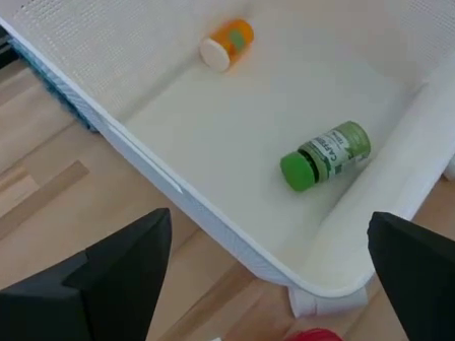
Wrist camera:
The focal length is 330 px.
If the small orange bottle at 224,44 and the green bottle at 325,156 exchange spots in this image, where does the small orange bottle at 224,44 sit relative to the green bottle at 325,156, left or right?
right
Suppose a check flags an error unless the green bottle at 325,156 sits right of the gripper from the camera's view. Would the check pass?
yes
Scanning upward from the bottom edge of the image, which of the small orange bottle at 224,44 or the green bottle at 325,156 do you hit last?
the small orange bottle
